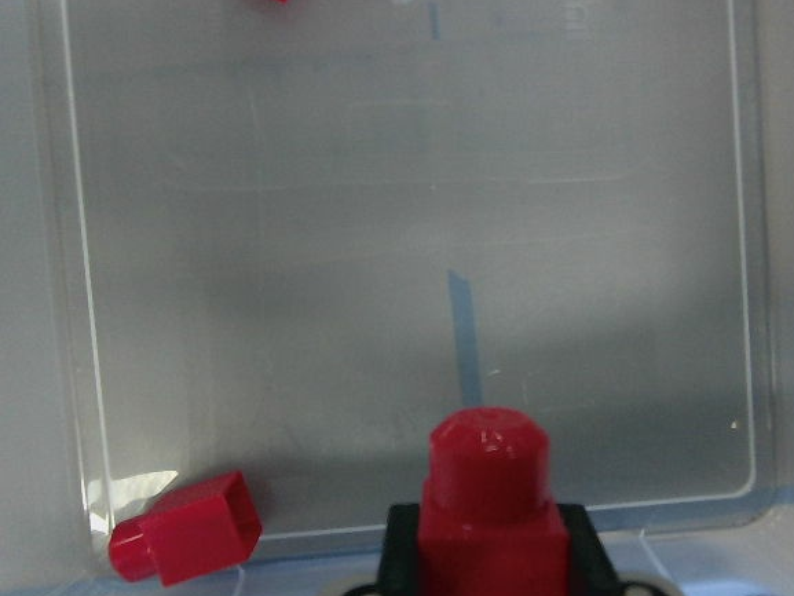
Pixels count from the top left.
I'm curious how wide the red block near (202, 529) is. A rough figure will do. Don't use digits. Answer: Thirty-seven millimetres.
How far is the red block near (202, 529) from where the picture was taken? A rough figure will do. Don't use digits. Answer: Two hundred sixty-three millimetres.
